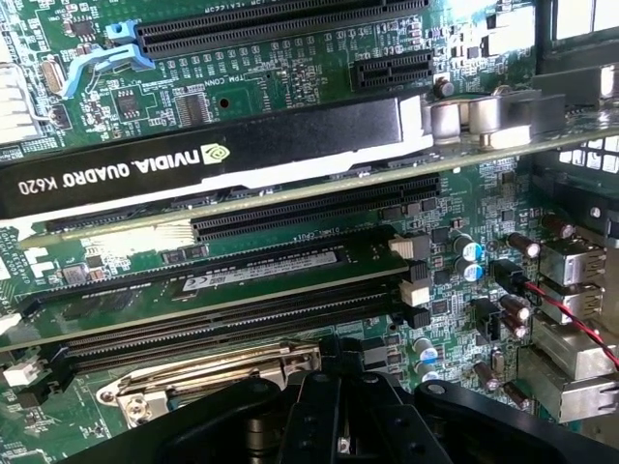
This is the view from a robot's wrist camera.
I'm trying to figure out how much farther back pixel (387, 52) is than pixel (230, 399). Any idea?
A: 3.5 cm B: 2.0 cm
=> A
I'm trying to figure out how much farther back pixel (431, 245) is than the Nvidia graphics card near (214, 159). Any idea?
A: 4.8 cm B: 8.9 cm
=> B
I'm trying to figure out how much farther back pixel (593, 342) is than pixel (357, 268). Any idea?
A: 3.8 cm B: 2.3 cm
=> B
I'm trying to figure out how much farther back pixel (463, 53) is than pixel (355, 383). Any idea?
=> 2.3 cm
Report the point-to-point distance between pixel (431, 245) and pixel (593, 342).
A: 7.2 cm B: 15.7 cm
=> A
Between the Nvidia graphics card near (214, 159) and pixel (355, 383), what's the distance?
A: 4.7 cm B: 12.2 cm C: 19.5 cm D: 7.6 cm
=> D
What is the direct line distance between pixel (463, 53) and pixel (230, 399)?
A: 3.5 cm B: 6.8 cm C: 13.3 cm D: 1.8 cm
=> C
